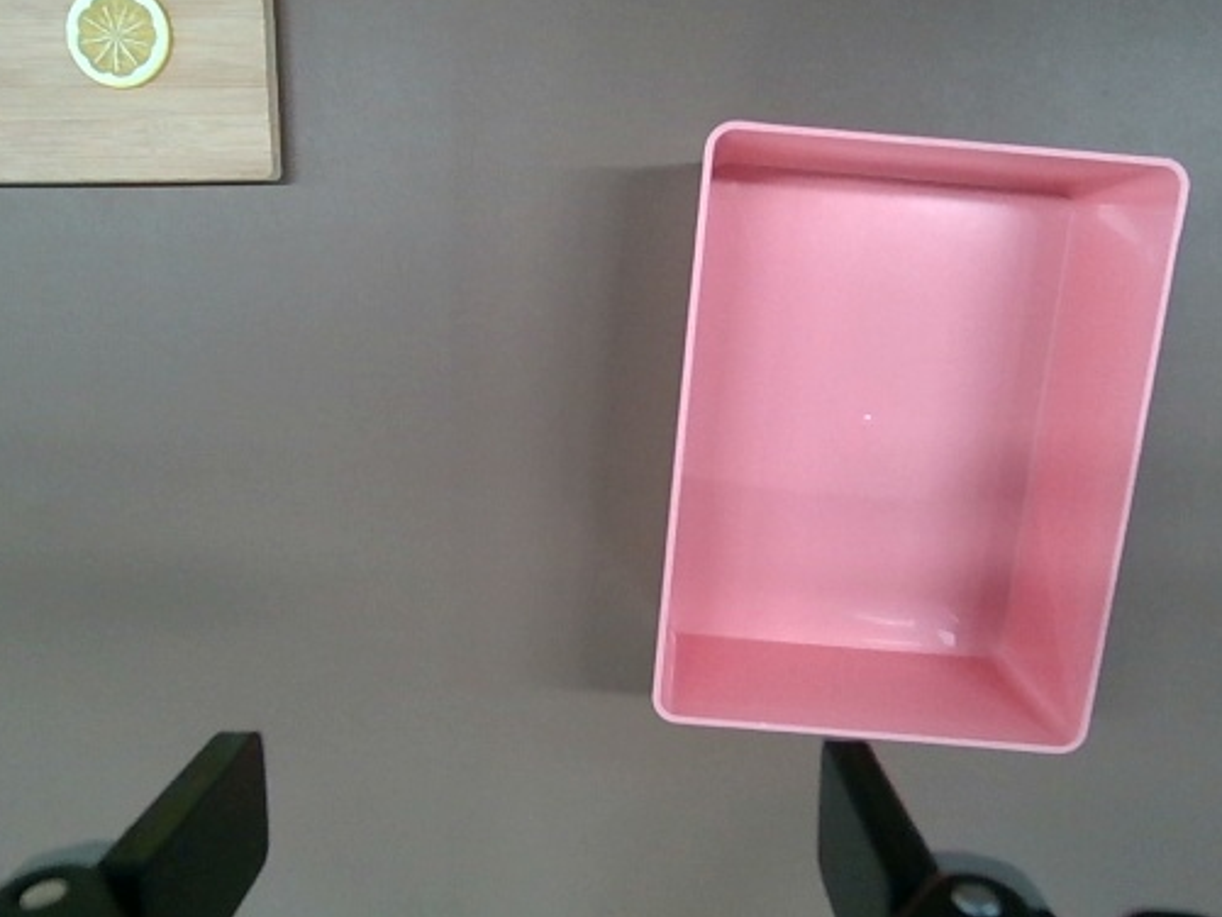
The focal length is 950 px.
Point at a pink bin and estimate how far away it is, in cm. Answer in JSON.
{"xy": [925, 318], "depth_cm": 58.3}
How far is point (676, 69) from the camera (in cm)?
55.9
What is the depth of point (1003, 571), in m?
0.609
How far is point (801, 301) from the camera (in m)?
0.583
